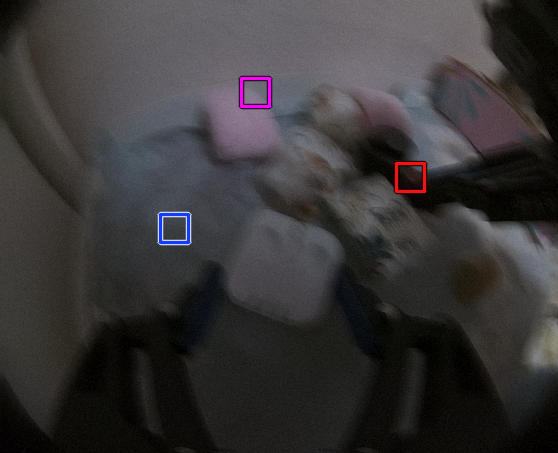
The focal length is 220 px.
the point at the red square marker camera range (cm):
14.1
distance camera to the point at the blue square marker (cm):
14.8
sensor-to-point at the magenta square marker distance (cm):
18.5
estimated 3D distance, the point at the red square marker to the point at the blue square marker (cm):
18.6
